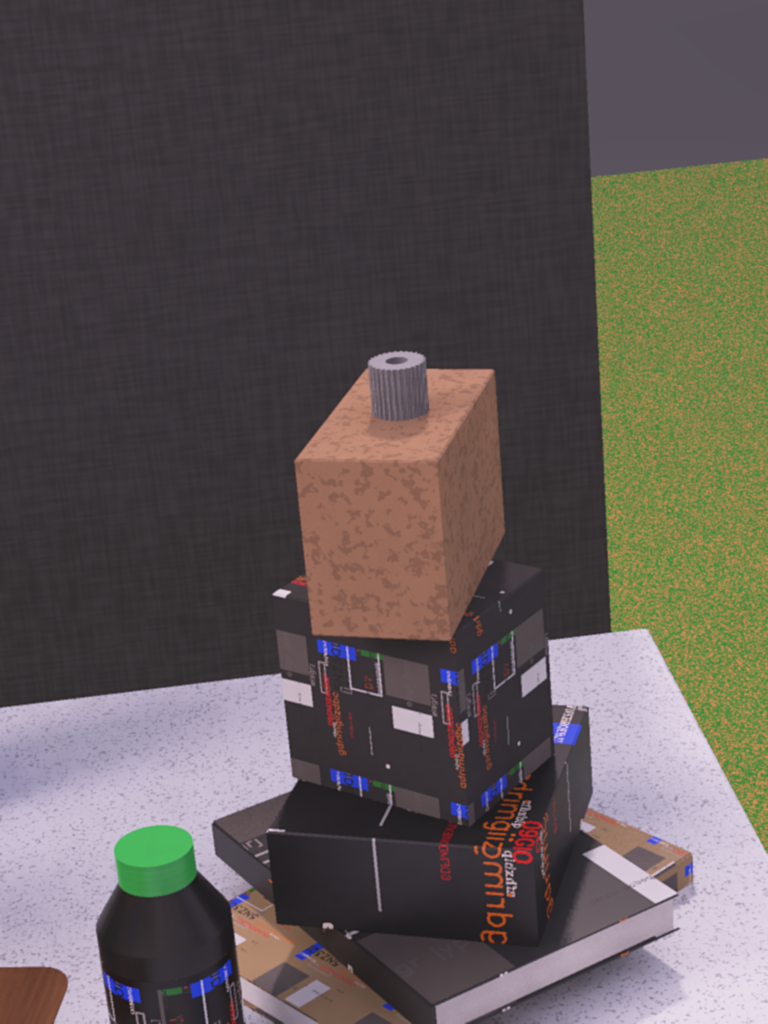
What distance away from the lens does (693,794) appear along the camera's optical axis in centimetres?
102.9

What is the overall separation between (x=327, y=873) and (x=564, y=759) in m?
0.11

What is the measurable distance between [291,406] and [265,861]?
0.41m

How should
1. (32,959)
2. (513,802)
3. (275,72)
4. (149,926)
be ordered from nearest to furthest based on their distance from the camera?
(149,926), (513,802), (32,959), (275,72)

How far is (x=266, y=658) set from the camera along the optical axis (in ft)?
4.45

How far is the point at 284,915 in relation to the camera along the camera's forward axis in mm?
893

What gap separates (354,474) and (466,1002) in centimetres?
21.4

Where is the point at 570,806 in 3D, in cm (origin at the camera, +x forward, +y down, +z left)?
(92.2, 12.5, -7.9)

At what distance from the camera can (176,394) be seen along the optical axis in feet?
4.21

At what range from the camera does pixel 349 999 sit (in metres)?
0.87

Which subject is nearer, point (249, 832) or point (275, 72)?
point (249, 832)

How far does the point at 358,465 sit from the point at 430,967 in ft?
0.68

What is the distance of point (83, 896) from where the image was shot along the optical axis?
989 mm

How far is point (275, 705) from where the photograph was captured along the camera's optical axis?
1.15 metres

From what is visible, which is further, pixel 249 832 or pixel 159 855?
pixel 249 832

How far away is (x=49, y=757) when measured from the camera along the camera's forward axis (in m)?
1.11

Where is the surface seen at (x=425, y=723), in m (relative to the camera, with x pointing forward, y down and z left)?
(0.861, 0.084, -0.016)
